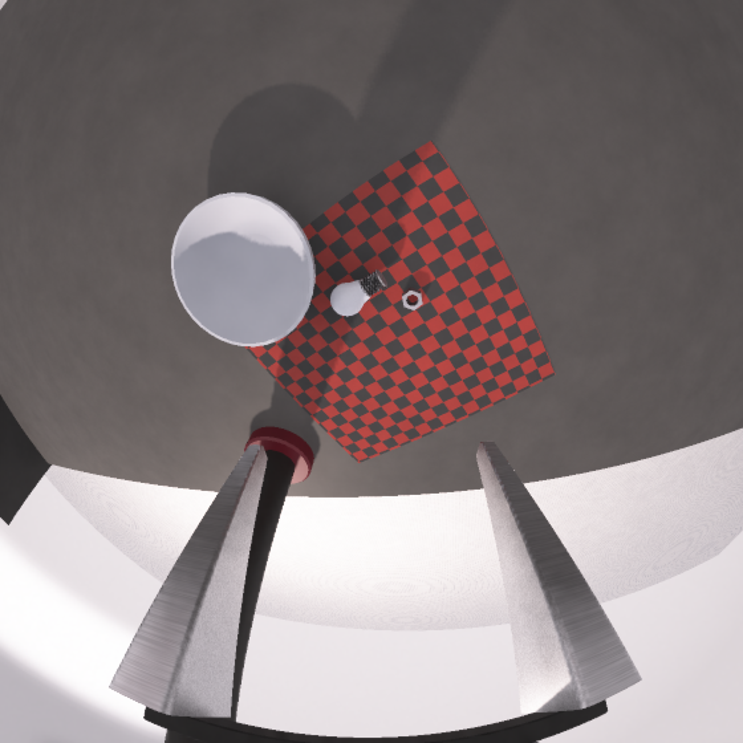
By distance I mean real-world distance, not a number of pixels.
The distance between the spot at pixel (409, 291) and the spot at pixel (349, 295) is 50 millimeters.
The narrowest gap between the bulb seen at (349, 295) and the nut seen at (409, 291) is 17 millimeters.
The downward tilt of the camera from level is 56°.
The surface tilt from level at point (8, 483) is 90°.
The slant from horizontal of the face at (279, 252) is 2°.
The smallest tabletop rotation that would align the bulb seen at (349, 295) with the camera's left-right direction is 34°.
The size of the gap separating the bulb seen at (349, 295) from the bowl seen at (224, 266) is 18 millimeters.
